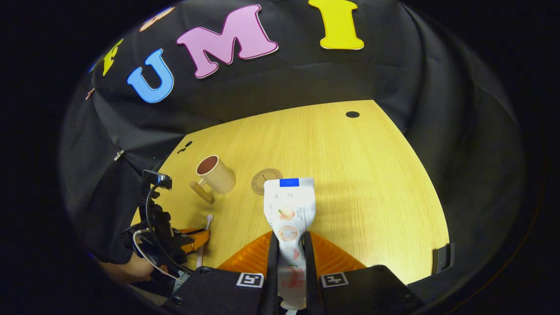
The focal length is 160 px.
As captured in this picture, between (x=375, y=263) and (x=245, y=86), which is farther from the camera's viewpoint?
(x=245, y=86)

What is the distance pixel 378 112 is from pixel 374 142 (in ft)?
0.715

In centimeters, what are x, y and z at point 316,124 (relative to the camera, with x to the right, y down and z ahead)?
(13.2, -14.0, 55.9)

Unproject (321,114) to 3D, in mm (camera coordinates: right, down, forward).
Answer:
(167, -200, 604)

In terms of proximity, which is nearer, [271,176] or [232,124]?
[271,176]

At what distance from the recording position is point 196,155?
0.663m

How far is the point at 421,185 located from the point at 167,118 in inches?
44.30

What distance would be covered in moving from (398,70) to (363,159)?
514 millimetres

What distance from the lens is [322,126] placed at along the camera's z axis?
54.1cm

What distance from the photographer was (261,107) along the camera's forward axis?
0.716 m

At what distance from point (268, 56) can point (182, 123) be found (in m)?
0.635

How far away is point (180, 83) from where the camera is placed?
54.3cm

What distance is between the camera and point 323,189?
34.0cm

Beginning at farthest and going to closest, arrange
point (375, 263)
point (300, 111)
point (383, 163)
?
point (300, 111) → point (383, 163) → point (375, 263)

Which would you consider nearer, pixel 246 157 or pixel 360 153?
pixel 360 153

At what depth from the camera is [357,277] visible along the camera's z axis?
5.2 centimetres

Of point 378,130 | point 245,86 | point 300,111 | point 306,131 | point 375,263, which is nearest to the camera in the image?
point 375,263

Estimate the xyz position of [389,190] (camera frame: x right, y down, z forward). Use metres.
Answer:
(0.240, 0.081, 0.277)

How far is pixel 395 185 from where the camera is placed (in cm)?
28.0

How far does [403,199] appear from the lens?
0.246 metres

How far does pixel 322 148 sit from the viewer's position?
449 millimetres

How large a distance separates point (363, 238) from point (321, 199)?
134 mm

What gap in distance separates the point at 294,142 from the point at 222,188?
28.1 centimetres
